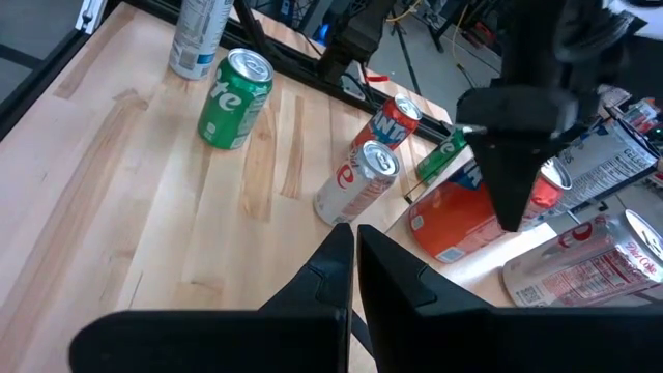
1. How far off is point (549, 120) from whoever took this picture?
17.0 centimetres
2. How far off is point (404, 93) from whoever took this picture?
86.7 centimetres
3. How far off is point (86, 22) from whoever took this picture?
44.7 centimetres
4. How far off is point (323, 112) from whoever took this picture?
62.5 centimetres
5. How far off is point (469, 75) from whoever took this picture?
439.5 centimetres
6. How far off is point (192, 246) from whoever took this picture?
35.2 centimetres
